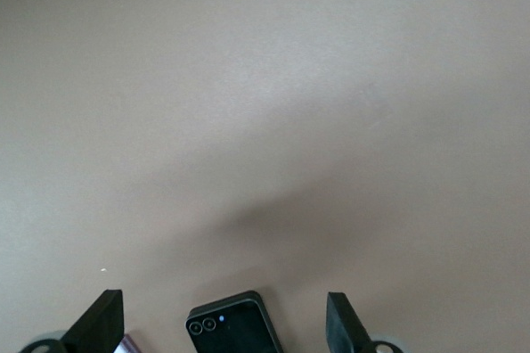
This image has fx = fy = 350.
- Please find the distance between the small squarish black phone and the gripper's fingertips.
(a) 3.7 cm
(b) 7.8 cm
(c) 16.6 cm
- c
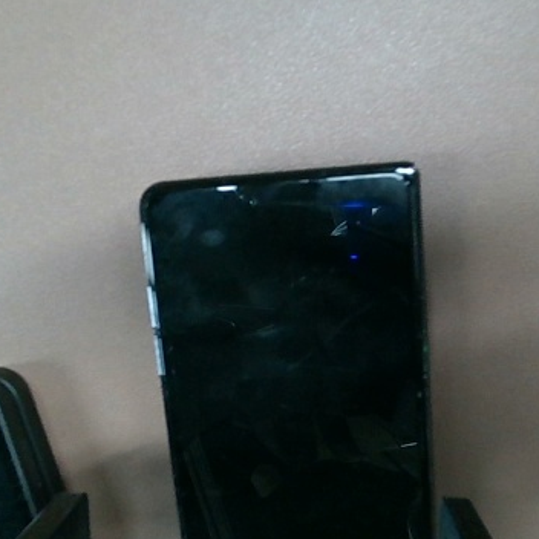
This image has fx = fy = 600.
- Please find the distance between the long slim black phone at [287, 277] and the gripper's fingertips.
(a) 3.3 cm
(b) 6.7 cm
- b
